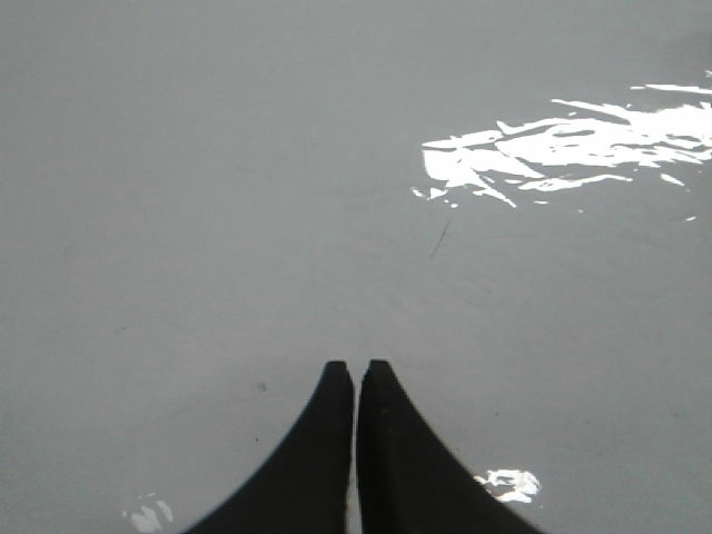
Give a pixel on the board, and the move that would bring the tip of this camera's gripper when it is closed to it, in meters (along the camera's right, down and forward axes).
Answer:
(223,200), offset (-0.055, -0.051, 0.111)

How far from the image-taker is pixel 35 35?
27.5 centimetres

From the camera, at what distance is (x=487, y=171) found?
8.64 inches

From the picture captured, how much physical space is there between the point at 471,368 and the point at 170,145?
15.7 cm

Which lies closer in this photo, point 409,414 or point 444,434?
point 409,414

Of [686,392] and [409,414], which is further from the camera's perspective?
[686,392]

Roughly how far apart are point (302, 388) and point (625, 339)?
4.46 inches

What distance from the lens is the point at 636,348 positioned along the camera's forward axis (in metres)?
0.188

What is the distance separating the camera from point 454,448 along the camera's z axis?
182 mm

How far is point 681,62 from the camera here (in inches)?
8.89

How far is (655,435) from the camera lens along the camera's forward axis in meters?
0.177

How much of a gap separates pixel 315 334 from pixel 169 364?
55 mm

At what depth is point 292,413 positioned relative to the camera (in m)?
0.191

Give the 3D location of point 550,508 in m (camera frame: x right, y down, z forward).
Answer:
(0.060, 0.082, 0.172)

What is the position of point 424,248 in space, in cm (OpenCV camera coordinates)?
(2.6, 0.2, 21.0)

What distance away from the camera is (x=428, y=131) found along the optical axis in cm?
22.9

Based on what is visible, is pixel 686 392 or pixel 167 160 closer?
pixel 686 392

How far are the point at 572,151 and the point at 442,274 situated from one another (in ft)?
0.238
